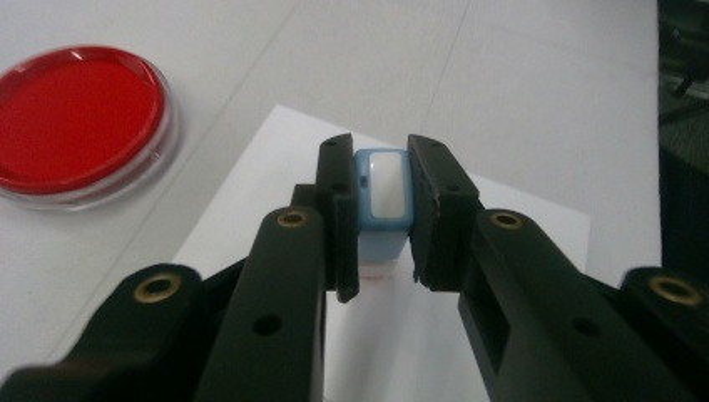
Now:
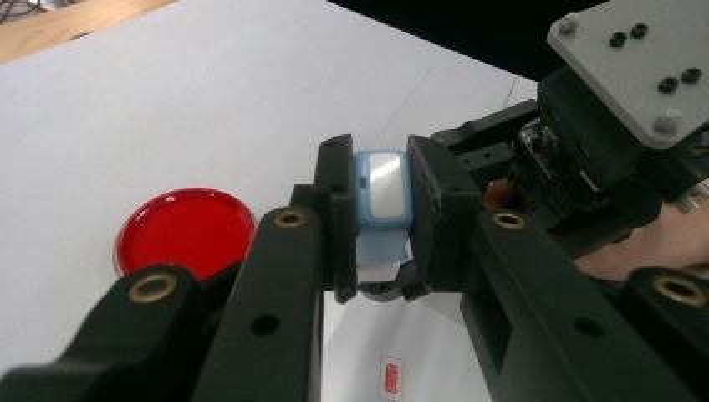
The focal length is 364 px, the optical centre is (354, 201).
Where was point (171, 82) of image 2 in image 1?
out of view
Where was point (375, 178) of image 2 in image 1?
moved
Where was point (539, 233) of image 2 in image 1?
on the gripper
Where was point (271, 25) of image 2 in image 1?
out of view
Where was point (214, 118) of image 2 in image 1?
out of view
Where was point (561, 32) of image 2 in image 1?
moved
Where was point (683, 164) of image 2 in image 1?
moved
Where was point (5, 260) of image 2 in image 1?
out of view
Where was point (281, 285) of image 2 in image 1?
on the gripper
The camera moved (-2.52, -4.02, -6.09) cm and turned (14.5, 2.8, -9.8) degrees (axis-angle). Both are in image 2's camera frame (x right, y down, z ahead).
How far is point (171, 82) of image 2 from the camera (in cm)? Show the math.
Same point in image 1: out of view, so can't triangulate
Depth ≈ 32.2 cm
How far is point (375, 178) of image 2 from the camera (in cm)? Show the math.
Same point in image 1: it moved, so can't triangulate
Depth ≈ 10.9 cm
